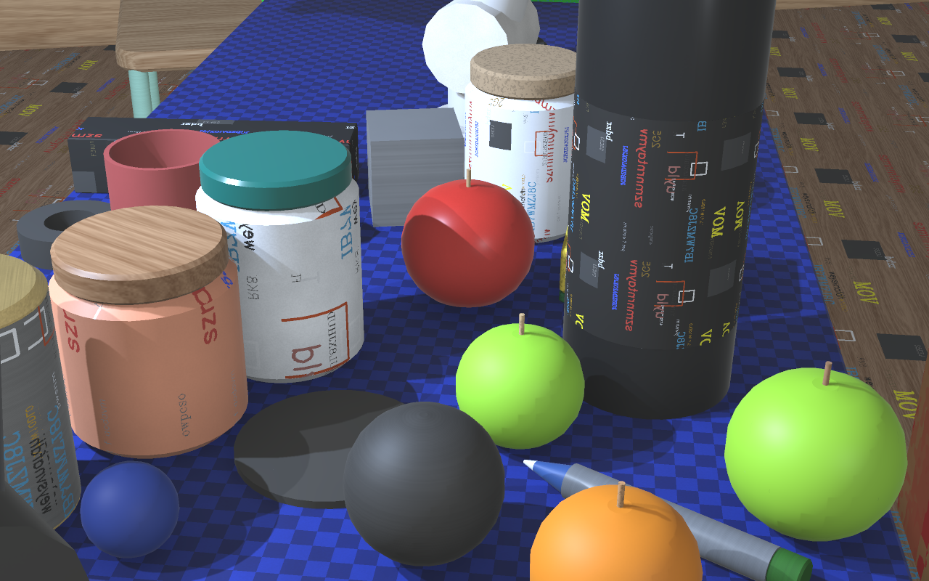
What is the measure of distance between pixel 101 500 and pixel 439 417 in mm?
140

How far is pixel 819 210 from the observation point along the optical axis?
2.46 metres

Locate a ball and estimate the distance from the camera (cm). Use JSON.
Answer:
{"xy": [129, 509], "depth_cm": 50.1}

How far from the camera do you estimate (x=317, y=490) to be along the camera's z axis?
0.56 meters

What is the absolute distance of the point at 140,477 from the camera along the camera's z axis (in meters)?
0.51

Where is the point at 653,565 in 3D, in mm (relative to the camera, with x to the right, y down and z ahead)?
(67, 97, 444)

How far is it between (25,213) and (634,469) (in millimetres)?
2075

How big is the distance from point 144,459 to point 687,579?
0.27 metres

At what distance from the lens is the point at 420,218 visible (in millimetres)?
694

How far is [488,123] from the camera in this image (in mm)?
767

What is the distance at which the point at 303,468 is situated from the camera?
1.884 ft

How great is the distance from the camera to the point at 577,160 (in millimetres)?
591

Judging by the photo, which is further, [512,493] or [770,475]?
[512,493]

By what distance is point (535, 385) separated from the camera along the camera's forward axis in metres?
0.56

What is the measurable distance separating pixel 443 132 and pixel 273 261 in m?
0.23

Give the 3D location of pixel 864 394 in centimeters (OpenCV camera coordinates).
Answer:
(16.5, 4.3, 51.5)

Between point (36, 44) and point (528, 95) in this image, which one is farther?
point (36, 44)

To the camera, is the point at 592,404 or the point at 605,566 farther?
the point at 592,404
